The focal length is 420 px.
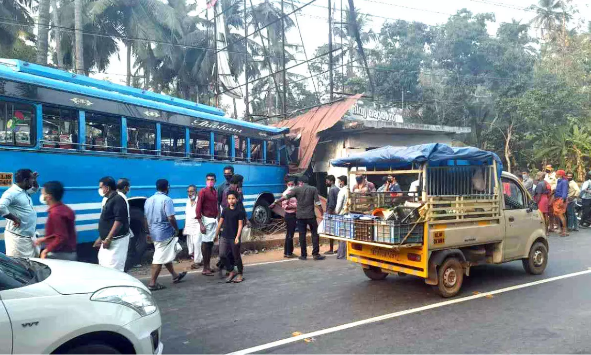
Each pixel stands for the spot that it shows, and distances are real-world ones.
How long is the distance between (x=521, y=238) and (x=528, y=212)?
18.7 inches

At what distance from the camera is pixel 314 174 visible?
15641 mm

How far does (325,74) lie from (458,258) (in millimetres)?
28567

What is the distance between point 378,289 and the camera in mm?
6066

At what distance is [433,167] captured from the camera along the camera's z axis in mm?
5680

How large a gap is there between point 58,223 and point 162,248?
76.1 inches

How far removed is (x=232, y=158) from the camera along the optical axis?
11008mm

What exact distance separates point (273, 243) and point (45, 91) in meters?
5.73

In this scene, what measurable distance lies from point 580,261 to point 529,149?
17267 millimetres

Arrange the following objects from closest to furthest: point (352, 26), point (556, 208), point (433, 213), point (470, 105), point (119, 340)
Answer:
point (119, 340), point (433, 213), point (556, 208), point (352, 26), point (470, 105)

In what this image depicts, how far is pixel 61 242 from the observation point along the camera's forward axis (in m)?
4.59

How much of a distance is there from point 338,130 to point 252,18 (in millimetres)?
18183

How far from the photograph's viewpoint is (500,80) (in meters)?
25.1

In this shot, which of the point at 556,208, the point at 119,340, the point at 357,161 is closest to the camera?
the point at 119,340

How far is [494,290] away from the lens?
5.85 m

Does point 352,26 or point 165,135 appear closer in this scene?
point 165,135

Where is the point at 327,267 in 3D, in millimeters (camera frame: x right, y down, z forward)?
(590, 1663, 7789)

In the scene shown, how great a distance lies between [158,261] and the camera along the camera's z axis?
6277 mm

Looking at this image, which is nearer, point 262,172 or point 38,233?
point 38,233

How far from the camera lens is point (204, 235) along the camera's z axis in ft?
23.8

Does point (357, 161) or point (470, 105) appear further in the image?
point (470, 105)

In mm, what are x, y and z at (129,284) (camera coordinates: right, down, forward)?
(-1253, 809, 3166)

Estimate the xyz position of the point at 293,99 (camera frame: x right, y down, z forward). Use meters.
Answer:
(-0.16, -5.90, 31.89)
